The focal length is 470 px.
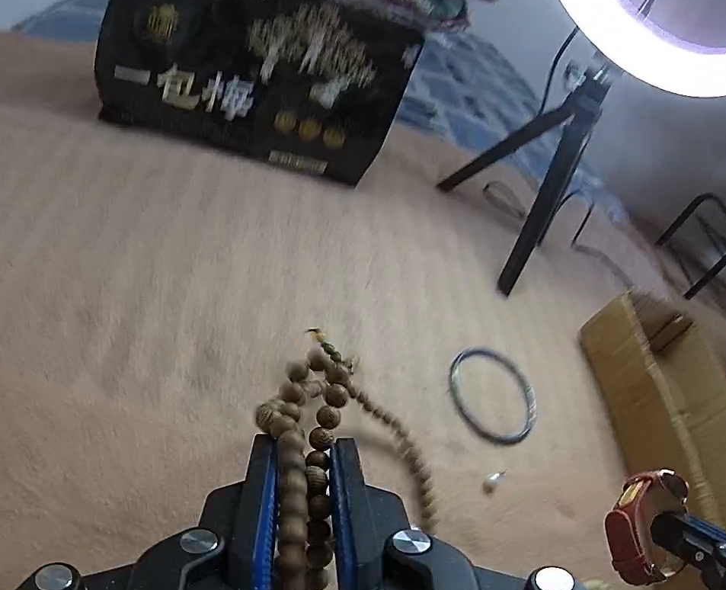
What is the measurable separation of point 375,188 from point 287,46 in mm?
149

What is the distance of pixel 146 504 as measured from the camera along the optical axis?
17.1 centimetres

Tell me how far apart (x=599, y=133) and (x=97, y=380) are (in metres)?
2.011

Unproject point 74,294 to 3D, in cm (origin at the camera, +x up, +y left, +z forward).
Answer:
(0.3, 15.5, 21.9)

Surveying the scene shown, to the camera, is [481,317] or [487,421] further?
[481,317]

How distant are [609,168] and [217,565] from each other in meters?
2.163

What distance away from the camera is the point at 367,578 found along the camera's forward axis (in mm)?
73

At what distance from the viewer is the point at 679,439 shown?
26.6cm

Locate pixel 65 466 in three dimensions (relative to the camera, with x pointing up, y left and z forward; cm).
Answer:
(-7.3, 12.8, 16.4)

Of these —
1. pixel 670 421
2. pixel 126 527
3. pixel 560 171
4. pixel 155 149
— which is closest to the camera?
pixel 126 527

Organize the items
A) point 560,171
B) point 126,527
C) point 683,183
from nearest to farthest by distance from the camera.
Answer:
point 126,527
point 560,171
point 683,183

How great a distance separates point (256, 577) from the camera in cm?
6.9

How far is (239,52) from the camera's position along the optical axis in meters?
0.306

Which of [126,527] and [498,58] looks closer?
[126,527]

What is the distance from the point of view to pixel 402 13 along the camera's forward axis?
0.953 m

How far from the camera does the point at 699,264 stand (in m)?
2.018

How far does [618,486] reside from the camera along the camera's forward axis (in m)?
0.300

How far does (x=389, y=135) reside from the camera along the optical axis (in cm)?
49.0

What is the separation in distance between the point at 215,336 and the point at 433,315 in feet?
0.509

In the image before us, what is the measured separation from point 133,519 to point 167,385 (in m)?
0.070

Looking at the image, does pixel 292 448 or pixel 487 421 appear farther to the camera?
pixel 487 421

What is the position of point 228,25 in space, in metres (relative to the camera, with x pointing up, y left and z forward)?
(0.198, 0.090, 0.291)

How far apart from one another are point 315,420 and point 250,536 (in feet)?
0.169
